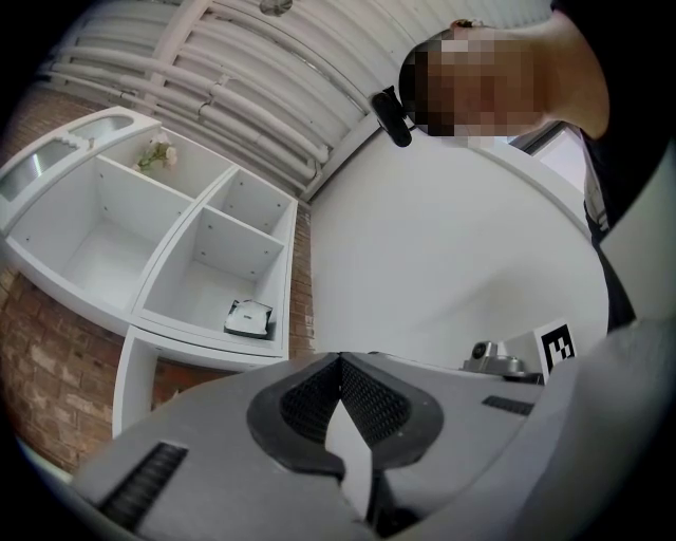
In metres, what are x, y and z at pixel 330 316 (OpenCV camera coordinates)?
(-0.045, 0.224, 0.750)

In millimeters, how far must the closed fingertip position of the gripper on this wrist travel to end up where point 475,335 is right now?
431

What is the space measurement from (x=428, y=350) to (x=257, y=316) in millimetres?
463

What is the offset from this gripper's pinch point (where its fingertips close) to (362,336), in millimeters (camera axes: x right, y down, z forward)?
(82, 203, 473)

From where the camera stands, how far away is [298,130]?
1.15 metres

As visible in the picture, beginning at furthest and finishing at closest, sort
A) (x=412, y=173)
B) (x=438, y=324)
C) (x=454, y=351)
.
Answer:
(x=412, y=173) → (x=438, y=324) → (x=454, y=351)

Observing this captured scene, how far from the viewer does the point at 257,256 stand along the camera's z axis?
19.59 inches

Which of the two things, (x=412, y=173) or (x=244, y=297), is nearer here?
(x=244, y=297)

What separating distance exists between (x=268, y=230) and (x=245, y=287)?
1.144 ft

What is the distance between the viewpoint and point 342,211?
40.65 inches

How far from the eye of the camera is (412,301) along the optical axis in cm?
50.2

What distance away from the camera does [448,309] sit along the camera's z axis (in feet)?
1.35

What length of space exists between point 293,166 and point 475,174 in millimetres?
1138

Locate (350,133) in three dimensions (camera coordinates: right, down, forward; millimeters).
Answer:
(97, -1238, 1183)

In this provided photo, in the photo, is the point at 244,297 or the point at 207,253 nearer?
the point at 207,253

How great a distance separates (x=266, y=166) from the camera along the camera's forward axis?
41.07 inches

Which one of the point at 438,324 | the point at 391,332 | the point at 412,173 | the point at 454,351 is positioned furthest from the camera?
the point at 412,173

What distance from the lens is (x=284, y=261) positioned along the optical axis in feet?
1.49

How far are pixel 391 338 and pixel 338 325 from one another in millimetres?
260

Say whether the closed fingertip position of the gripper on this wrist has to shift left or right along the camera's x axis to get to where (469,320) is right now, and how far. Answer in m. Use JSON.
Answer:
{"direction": "right", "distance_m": 0.348}

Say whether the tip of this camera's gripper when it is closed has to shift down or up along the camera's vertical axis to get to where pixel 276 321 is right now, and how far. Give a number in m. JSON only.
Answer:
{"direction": "down", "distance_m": 0.066}

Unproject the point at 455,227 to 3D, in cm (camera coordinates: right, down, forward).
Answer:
(39.7, -14.5, 46.4)

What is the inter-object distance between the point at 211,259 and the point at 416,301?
0.72 meters

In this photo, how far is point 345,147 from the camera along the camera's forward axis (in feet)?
3.88

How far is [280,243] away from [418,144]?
3.188 feet

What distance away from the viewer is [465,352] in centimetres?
33.1

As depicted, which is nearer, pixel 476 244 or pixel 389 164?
pixel 476 244
